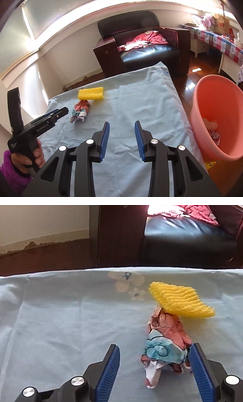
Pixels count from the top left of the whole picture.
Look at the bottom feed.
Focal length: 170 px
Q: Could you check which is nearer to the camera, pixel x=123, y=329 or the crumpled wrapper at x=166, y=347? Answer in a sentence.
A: Of pixel x=123, y=329 and the crumpled wrapper at x=166, y=347, nearest the camera position is the crumpled wrapper at x=166, y=347.
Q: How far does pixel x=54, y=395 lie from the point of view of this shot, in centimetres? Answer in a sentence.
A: Pixel x=54, y=395 has a depth from the camera of 7.5 centimetres.
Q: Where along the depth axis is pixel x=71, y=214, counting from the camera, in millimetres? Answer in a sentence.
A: Pixel x=71, y=214 lies at roughly 1165 millimetres from the camera.
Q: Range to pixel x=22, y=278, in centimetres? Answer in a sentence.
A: From the viewpoint of this photo, pixel x=22, y=278 is 22.0 centimetres away.
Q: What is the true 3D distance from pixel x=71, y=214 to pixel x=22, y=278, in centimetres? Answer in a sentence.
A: distance from pixel x=71, y=214 to pixel x=22, y=278 is roughly 116.6 centimetres
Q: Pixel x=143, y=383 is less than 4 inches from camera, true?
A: no
